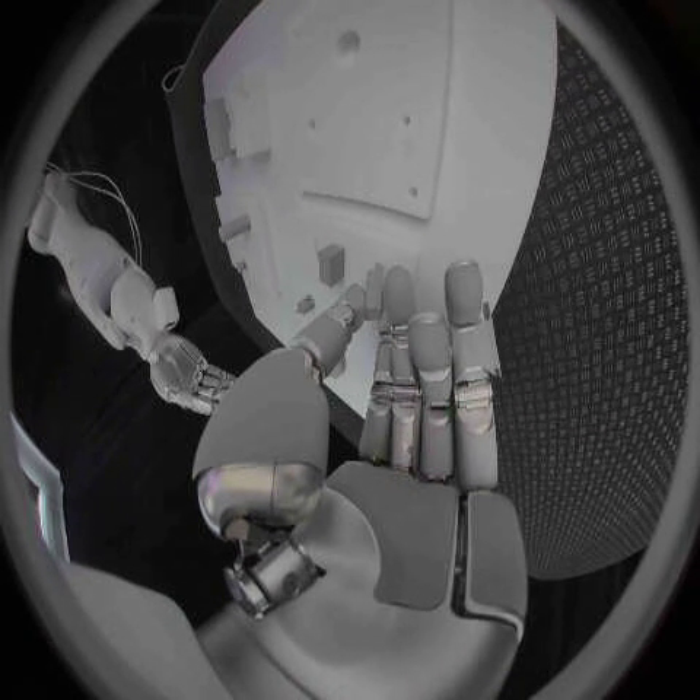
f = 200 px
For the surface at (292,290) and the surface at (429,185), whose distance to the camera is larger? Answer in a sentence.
Comparing the surface at (292,290) with the surface at (429,185), the object at greater depth is the surface at (292,290).
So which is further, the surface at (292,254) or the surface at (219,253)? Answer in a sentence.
When the surface at (292,254) and the surface at (219,253) are compared by camera distance, the farther is the surface at (219,253).
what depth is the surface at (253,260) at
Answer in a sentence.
Along the camera's viewing axis, the surface at (253,260) is 24.4 centimeters out.
